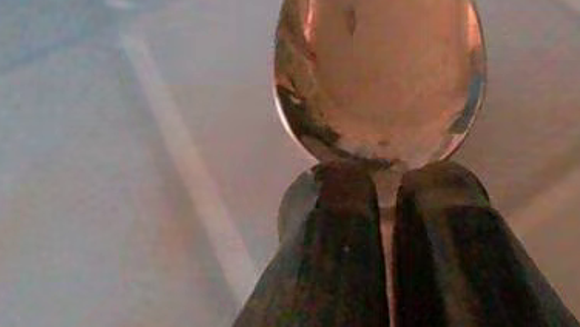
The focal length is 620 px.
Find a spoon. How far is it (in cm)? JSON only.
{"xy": [381, 34], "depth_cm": 11.8}
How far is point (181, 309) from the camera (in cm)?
10.8
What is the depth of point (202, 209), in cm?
12.2
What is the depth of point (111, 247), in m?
0.117
